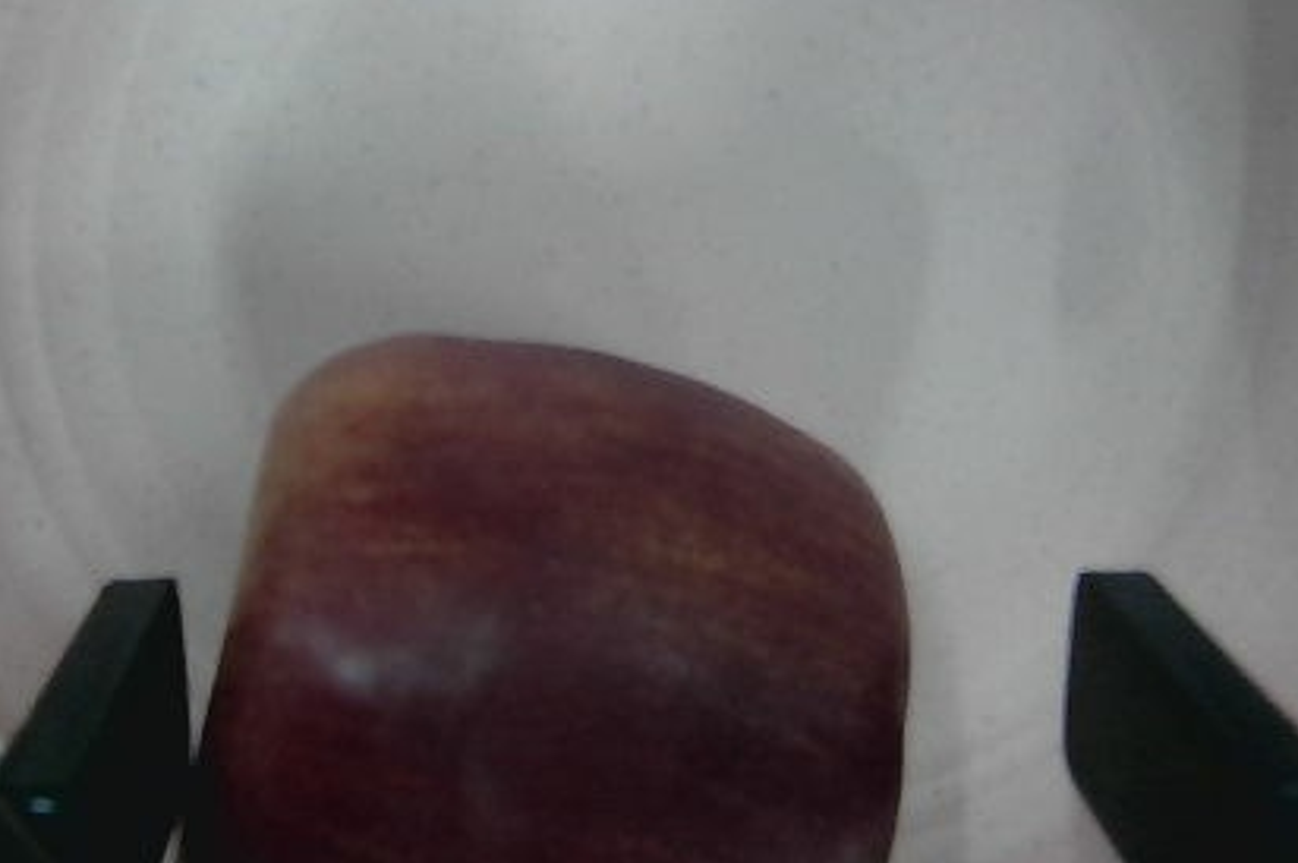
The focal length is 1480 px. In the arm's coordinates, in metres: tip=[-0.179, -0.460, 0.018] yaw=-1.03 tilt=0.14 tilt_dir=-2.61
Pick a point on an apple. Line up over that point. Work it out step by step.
Apple: at (549, 751)
Spot straight below the gripper: (623, 612)
Gap right in the image ≈ -0.007 m
Gap up in the image ≈ 0.015 m (as if seen from straight overhead; perspective puts the point's pixel below the landing spot)
Image right, in the arm's axes = (cos(yaw), sin(yaw)) = (cos(-1.03), sin(-1.03)) = (0.515, -0.857)
Image up, in the arm's axes = (-sin(yaw), cos(yaw)) = (0.857, 0.515)
Move = gap right × image right + gap up × image up = -0.007 × (0.515, -0.857) + 0.015 × (0.857, 0.515) = (0.009, 0.014) m
Goal = tip + move = (-0.179, -0.460) + (0.009, 0.014) = (-0.170, -0.446) m
Length of the move = √(0.009² + 0.014²) = 0.017 m
Lined up to begin with (within 0.02 m)? 0.017 < 0.02, so yes
